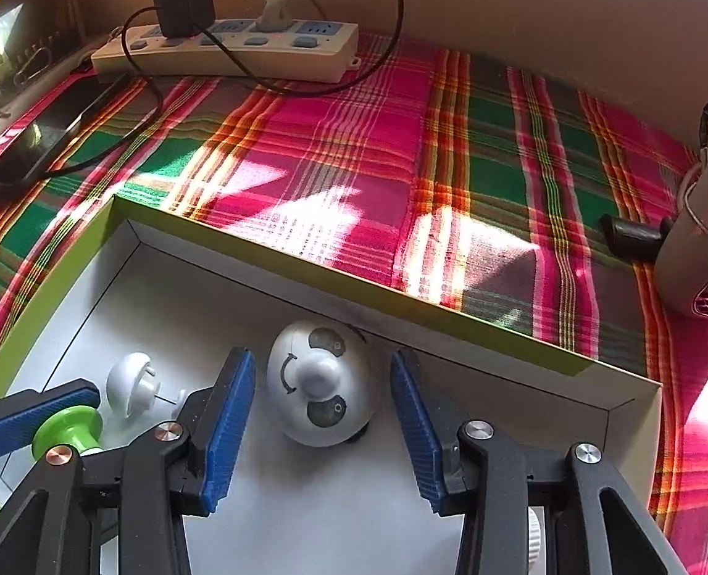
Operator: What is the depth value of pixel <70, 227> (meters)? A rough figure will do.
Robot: 0.17 m.
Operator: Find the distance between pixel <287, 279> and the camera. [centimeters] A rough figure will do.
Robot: 14 cm.
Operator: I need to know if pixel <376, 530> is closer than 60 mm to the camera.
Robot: No.
